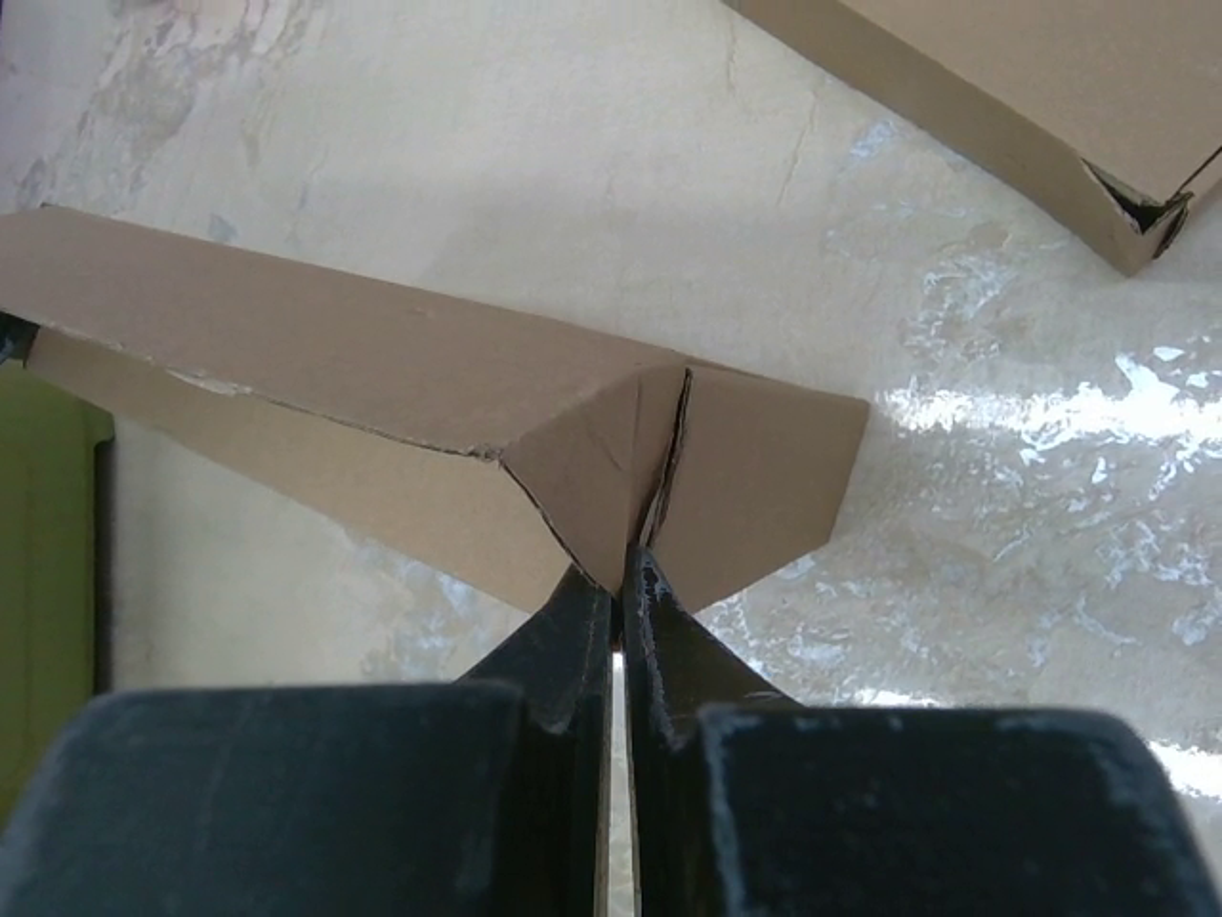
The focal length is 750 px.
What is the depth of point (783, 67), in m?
0.324
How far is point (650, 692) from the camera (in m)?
0.077
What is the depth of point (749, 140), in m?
0.331
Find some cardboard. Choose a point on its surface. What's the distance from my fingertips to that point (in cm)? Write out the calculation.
Where the fingertips would meet: pixel (619, 560), depth ~ 14.9 cm
Cardboard: pixel (503, 444), depth ~ 11.7 cm
Ahead = object depth - fingertip depth = 11.7 - 14.9 = -3.2 cm
Right of the fingertips ~ -1.8 cm
Down from the fingertips ~ -2.2 cm
Straight-line distance = sqrt(ahead**2 + right**2 + down**2) = sqrt((-3.2)**2 + (-1.8)**2 + (-2.2)**2) = 4.3 cm
